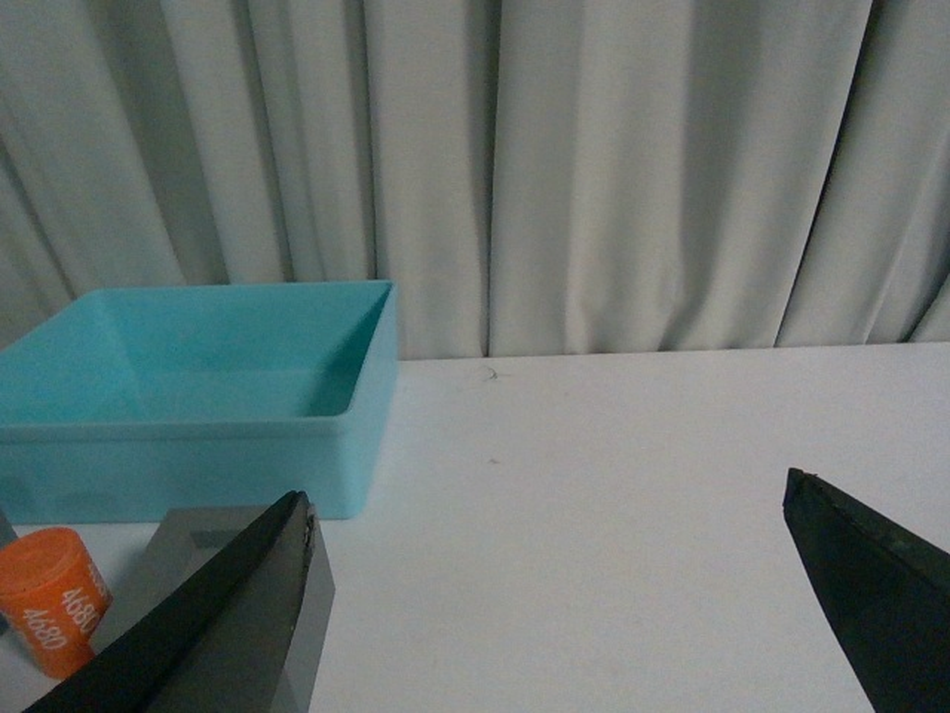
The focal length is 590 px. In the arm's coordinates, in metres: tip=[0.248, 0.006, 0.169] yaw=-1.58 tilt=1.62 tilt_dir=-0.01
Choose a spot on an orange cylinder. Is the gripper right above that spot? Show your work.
Orange cylinder: at (54, 594)
Where the gripper would land: below the picture
Error right in the picture ≈ -0.244 m
Error up in the picture ≈ 0.144 m
Picture right, in the arm's axes = (cos(yaw), sin(yaw)) = (cos(-1.58), sin(-1.58)) = (-0.009, -1.000)
Picture up, in the arm's axes = (-sin(yaw), cos(yaw)) = (1.000, -0.009)
Move = error right * picture right + error up * picture up = -0.244 * (-0.009, -1.000) + 0.144 * (1.000, -0.009) = (0.146, 0.243) m
New position = tip + move = (0.248, 0.006) + (0.146, 0.243) = (0.394, 0.249) m
Length of the move = sqrt(0.146^2 + 0.243^2) = 0.283 m
Lined up (within 0.02 m)? 0.283 >= 0.02, so no
